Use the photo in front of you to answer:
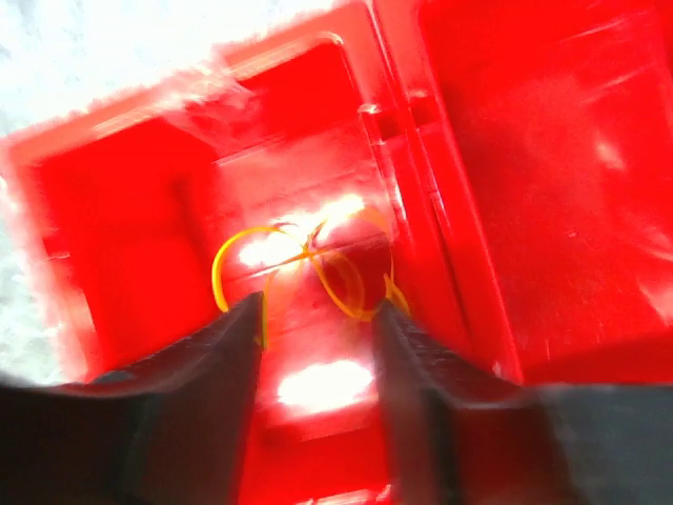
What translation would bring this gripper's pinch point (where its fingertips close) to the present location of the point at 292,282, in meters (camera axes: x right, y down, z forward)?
(-0.015, -0.004, 0.052)

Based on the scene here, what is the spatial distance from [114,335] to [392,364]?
0.320ft

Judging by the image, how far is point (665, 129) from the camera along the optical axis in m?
0.17

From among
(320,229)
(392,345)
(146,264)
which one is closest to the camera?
(392,345)

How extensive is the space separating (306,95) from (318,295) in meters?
0.10

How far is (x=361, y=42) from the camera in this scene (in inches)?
4.44

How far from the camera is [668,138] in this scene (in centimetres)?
17.1

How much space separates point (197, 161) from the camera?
0.18m

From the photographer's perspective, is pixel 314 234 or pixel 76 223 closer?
pixel 76 223

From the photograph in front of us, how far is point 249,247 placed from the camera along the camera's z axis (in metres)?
0.20

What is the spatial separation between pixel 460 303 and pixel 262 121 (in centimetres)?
9.9

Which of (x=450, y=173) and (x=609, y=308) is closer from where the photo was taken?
(x=450, y=173)

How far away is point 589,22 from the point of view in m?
0.16

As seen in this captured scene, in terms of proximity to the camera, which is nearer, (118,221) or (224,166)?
(118,221)

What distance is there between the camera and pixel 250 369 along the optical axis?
0.13 m

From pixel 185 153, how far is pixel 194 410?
0.11m

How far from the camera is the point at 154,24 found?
0.652 feet

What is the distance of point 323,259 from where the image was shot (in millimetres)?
197

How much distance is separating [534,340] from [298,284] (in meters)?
0.11

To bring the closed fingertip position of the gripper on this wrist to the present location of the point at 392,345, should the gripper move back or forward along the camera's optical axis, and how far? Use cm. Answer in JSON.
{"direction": "back", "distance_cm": 4.5}

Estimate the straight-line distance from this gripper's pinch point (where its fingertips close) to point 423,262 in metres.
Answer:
0.05

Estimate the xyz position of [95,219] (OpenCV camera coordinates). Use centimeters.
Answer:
(-8.4, -1.3, 14.3)

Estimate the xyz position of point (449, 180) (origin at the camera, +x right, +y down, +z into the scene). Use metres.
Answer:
(0.032, -0.021, 0.114)

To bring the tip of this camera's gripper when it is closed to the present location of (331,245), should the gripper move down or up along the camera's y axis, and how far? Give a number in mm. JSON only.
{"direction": "up", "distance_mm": 22}

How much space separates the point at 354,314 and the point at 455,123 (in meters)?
0.10

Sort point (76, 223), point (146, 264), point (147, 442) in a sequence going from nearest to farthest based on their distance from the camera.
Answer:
point (147, 442)
point (76, 223)
point (146, 264)

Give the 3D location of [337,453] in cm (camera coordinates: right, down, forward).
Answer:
(0.1, 9.1, 18.8)
